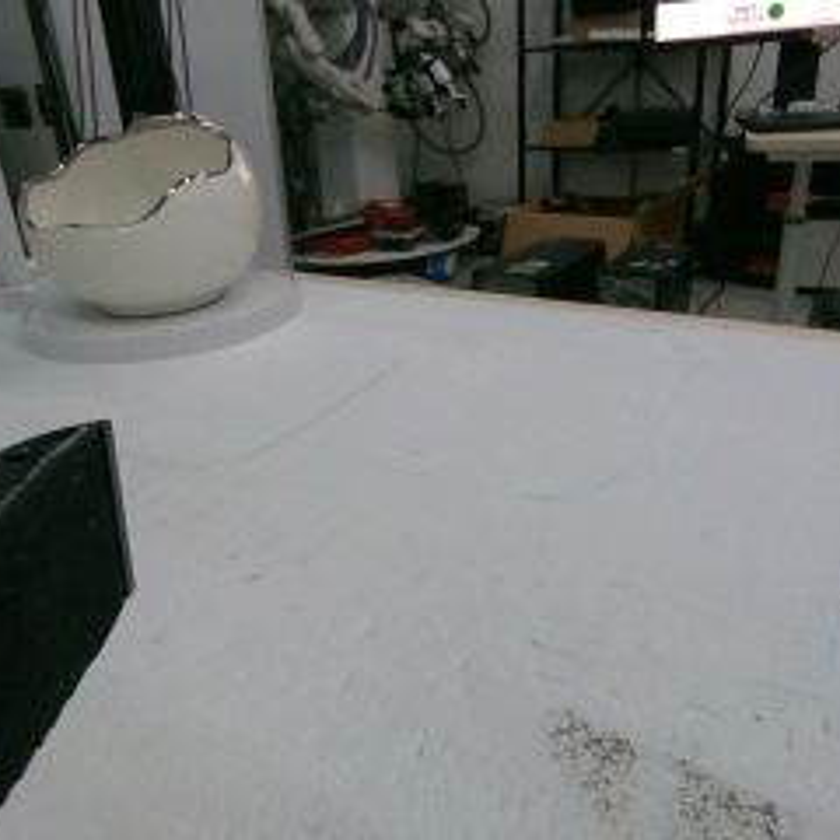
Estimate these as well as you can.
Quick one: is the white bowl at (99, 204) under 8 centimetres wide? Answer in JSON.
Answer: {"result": false}
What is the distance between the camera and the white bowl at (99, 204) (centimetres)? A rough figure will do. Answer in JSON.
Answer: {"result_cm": 47}
